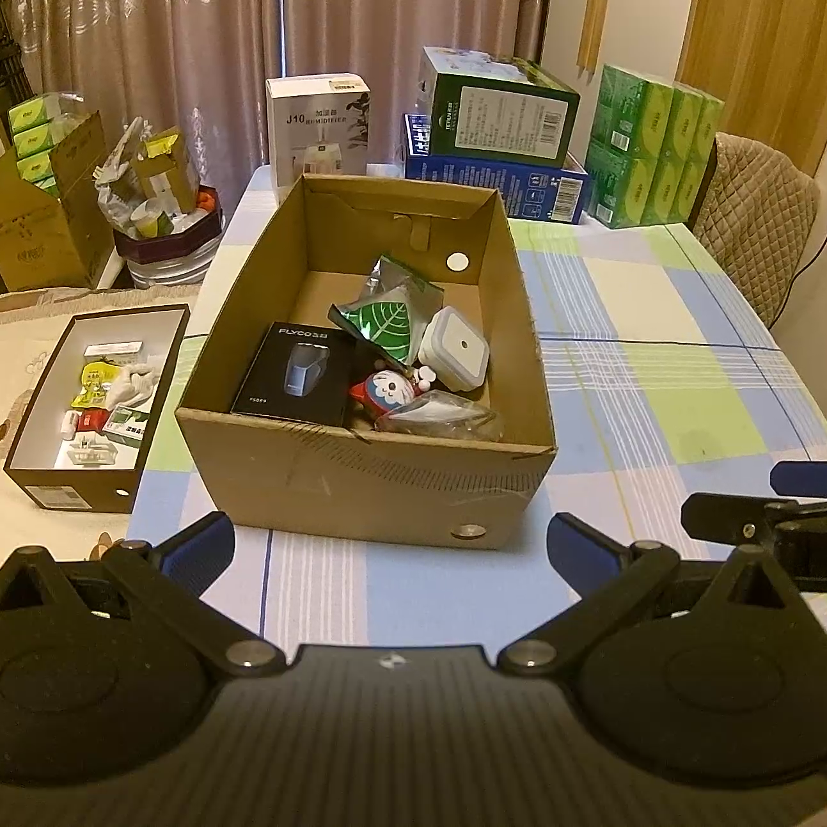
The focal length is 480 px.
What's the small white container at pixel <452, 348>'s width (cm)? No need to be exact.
7 centimeters

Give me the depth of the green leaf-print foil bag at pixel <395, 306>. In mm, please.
415 millimeters

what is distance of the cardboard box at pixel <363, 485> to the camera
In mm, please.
276 millimeters

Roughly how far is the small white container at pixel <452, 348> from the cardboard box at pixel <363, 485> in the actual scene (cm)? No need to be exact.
18 centimeters

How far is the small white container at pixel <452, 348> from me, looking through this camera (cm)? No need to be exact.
41 centimeters

